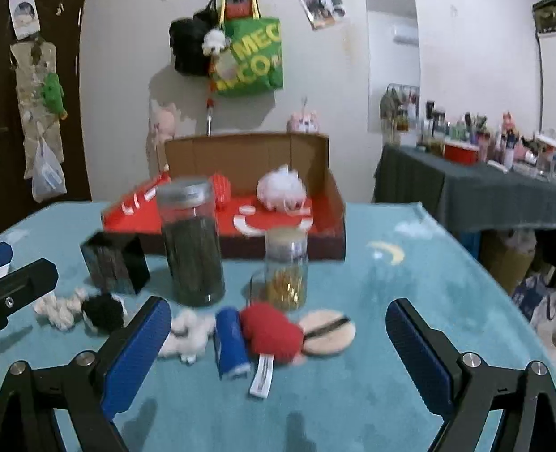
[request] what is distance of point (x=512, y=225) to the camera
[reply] 29.7 inches
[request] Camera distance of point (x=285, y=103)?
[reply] 51.2 inches
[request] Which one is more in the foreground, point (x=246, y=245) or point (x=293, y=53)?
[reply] point (x=246, y=245)
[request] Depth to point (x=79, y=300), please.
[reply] 9.0 inches
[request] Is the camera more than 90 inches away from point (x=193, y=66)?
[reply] nope
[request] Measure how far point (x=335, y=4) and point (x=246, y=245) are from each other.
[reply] 54.7 inches
